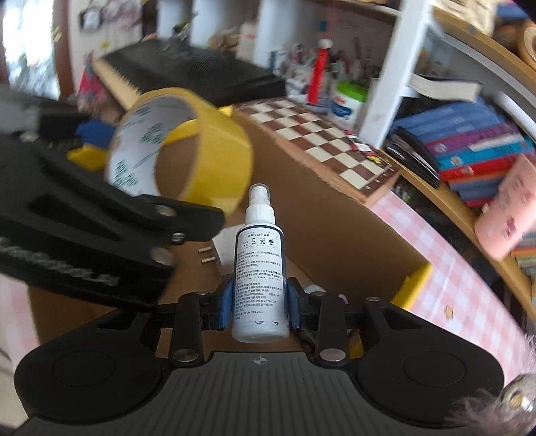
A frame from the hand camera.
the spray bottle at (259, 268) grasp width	2.7 cm
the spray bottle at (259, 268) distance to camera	12.0 cm
